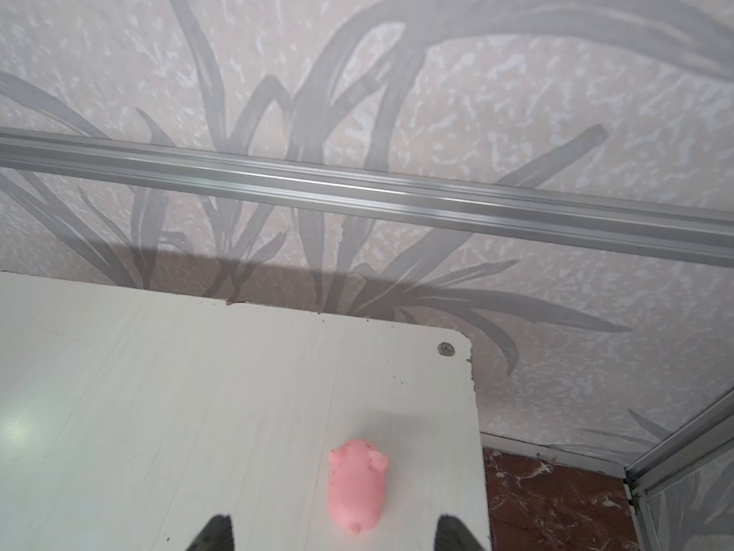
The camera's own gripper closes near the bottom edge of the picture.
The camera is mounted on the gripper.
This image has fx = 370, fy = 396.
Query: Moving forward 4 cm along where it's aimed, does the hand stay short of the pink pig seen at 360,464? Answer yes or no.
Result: Yes.
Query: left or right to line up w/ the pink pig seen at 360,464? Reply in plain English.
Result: I'd say right.
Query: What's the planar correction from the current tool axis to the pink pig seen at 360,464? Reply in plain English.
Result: You'd move 1.4 cm right and 6.5 cm down.
